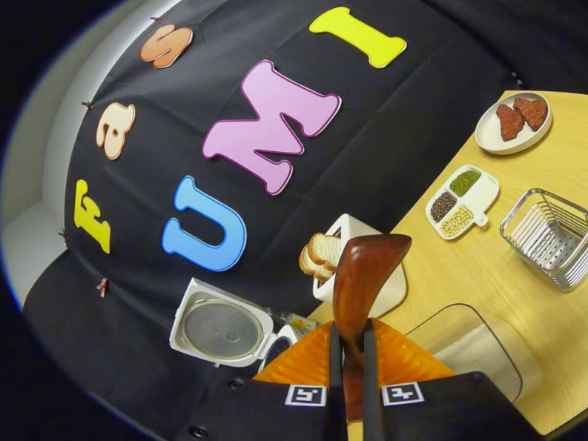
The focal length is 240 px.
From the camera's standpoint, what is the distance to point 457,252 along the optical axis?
0.35 metres

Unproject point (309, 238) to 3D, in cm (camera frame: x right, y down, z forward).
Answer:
(5.0, 6.6, 77.2)

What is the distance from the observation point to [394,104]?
55.0 cm

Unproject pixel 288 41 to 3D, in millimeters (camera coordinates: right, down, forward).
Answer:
(-61, -591, 519)

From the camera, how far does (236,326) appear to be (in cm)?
52.3

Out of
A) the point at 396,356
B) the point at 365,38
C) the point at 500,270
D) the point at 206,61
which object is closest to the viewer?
the point at 396,356

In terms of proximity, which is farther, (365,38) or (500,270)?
(365,38)

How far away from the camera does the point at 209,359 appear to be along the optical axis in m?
0.49

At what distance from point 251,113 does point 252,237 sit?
44.5 cm

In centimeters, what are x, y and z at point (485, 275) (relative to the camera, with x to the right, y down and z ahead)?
(27.9, 9.8, 26.3)

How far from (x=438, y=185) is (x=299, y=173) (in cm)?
39.0

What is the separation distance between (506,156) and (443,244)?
0.800 feet

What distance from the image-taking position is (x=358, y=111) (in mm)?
580

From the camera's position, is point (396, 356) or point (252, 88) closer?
point (396, 356)

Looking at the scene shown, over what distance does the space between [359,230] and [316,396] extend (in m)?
0.45

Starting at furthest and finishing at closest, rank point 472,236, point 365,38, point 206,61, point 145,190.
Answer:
point 145,190 → point 206,61 → point 365,38 → point 472,236

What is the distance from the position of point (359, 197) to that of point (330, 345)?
62.7 cm

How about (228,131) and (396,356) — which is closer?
(396,356)

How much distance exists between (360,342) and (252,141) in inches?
26.41

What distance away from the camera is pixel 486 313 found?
8.89 inches

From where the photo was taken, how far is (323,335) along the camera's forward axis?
11.8 cm

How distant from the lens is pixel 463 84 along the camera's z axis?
0.47 m

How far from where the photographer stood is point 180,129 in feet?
2.24
